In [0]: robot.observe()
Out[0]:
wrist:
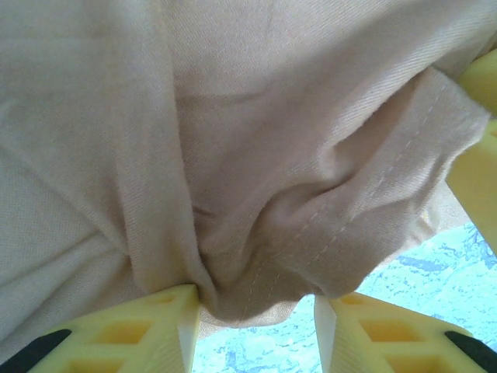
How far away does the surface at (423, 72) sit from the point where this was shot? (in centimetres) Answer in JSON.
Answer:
{"value_cm": 7.0}
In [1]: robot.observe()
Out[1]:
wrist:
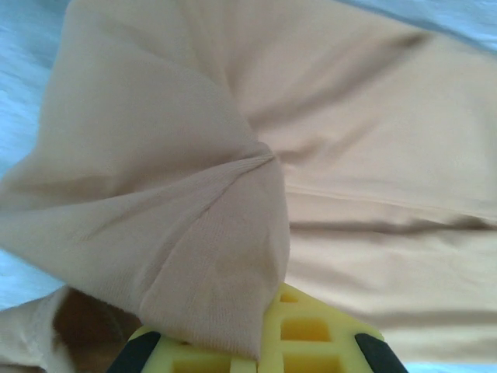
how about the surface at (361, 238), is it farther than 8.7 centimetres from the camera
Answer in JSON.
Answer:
{"value": true}
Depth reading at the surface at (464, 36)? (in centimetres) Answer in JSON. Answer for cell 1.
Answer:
{"value_cm": 17.1}
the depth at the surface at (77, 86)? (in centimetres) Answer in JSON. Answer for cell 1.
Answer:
{"value_cm": 13.5}
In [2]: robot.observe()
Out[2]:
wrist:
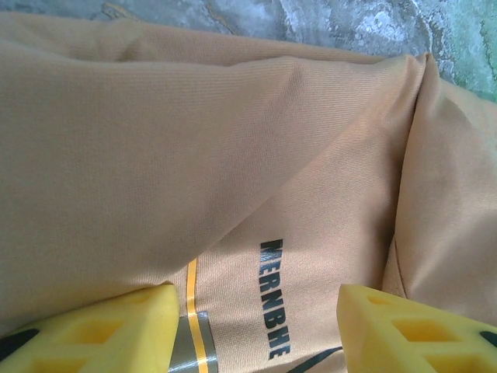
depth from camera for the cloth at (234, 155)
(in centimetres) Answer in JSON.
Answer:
{"value_cm": 8.4}
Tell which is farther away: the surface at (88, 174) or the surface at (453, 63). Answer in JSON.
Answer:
{"value": "surface at (453, 63)"}
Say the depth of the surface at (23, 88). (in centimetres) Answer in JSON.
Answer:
{"value_cm": 5.6}
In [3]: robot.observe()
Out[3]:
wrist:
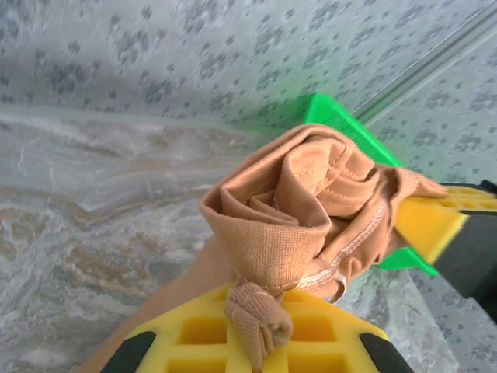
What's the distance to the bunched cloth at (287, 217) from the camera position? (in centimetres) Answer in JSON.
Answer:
{"value_cm": 7.8}
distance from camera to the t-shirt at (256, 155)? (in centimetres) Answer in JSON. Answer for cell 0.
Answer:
{"value_cm": 8.1}
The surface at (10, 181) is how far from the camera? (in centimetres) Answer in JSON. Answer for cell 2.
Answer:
{"value_cm": 6.0}
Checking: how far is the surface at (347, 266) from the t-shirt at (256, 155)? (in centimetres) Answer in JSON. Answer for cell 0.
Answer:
{"value_cm": 3.5}
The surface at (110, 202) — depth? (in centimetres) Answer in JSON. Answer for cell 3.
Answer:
{"value_cm": 34.9}
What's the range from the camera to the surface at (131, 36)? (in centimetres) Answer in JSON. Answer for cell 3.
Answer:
{"value_cm": 34.0}
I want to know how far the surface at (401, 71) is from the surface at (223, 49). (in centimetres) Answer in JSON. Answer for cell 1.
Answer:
{"value_cm": 10.1}
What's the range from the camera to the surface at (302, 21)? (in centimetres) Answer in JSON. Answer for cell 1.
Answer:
{"value_cm": 15.5}
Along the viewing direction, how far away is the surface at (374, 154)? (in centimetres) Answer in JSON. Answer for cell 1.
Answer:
{"value_cm": 18.2}
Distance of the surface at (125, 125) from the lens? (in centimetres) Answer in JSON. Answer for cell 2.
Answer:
{"value_cm": 6.7}
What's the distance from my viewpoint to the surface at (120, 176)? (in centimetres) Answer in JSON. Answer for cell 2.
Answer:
{"value_cm": 6.9}
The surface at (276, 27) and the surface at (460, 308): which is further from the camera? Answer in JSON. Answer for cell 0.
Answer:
{"value": "surface at (460, 308)"}
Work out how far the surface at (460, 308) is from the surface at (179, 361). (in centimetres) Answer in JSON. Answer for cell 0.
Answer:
{"value_cm": 15.4}
